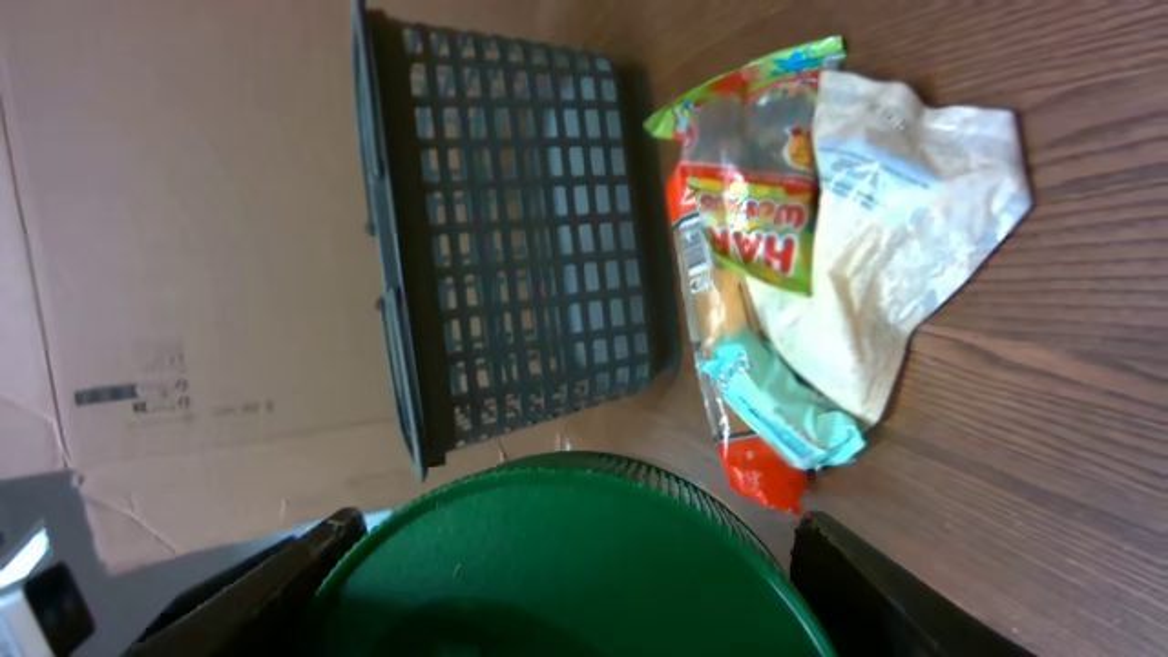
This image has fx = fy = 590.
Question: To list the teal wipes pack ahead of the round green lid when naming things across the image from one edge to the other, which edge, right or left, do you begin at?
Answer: right

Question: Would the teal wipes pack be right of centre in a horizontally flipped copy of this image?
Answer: no

